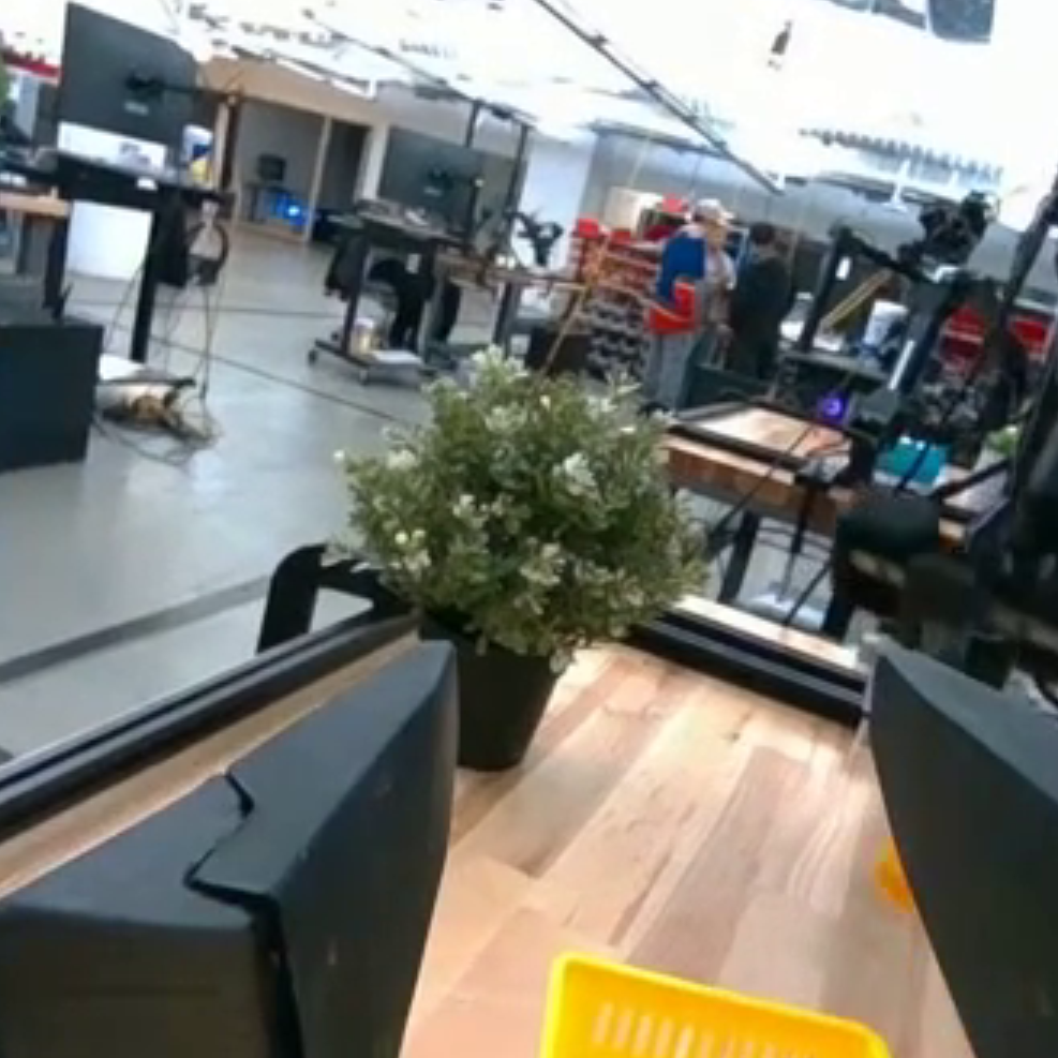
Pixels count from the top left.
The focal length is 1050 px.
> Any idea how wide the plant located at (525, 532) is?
145 mm
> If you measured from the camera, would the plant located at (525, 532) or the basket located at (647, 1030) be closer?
the basket
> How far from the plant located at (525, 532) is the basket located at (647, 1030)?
232 mm
